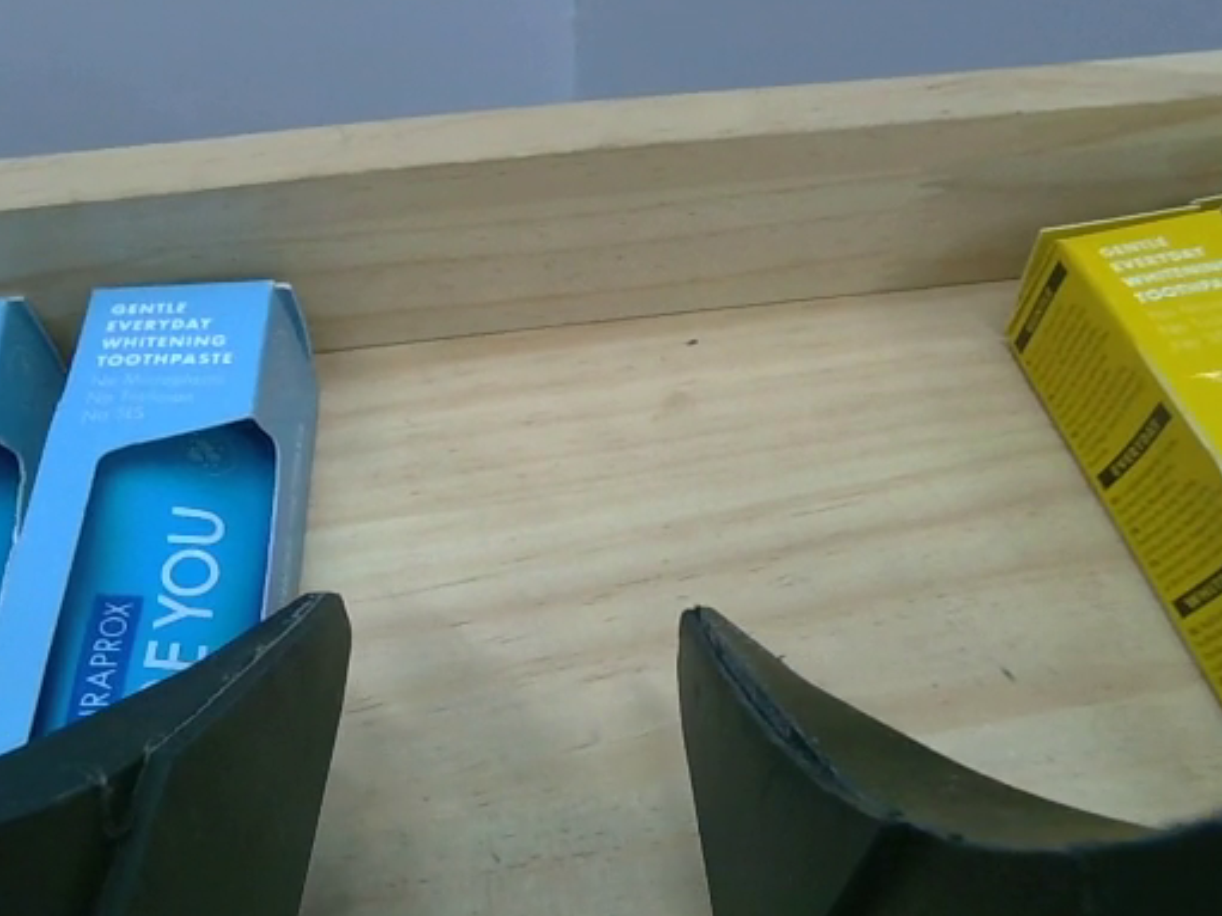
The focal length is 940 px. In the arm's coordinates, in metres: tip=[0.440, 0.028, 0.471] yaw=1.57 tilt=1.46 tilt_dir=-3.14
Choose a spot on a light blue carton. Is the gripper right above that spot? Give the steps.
Light blue carton: at (166, 529)
Spot straight below the gripper: (510, 700)
Gap right in the image: about -0.060 m
Gap up in the image: about 0.018 m
Image right, in the arm's axes = (cos(yaw), sin(yaw)) = (cos(1.57), sin(1.57)) = (0.001, 1.000)
Image up, in the arm's axes = (-sin(yaw), cos(yaw)) = (-1.000, 0.001)
Move = gap right * image right + gap up * image up = -0.060 * (0.001, 1.000) + 0.018 * (-1.000, 0.001) = (-0.018, -0.060) m
New position = tip + move = (0.440, 0.028) + (-0.018, -0.060) = (0.422, -0.032) m
Length of the move = sqrt((-0.018)^2 + (-0.060)^2) = 0.063 m
Lined up (within 0.02 m)? 0.063 >= 0.02, so no
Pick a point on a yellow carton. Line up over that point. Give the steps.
Yellow carton: at (1149, 326)
Spot straight below the gripper: (510, 700)
Gap right in the image: about 0.120 m
Gap up in the image: about 0.062 m
Image right, in the arm's axes = (cos(yaw), sin(yaw)) = (cos(1.57), sin(1.57)) = (0.001, 1.000)
Image up, in the arm's axes = (-sin(yaw), cos(yaw)) = (-1.000, 0.001)
Move = gap right * image right + gap up * image up = 0.120 * (0.001, 1.000) + 0.062 * (-1.000, 0.001) = (-0.062, 0.120) m
New position = tip + move = (0.440, 0.028) + (-0.062, 0.120) = (0.378, 0.148) m
Length of the move = sqrt((-0.062)^2 + 0.120^2) = 0.135 m
Lined up already (within 0.02 m)? 0.135 >= 0.02, so no
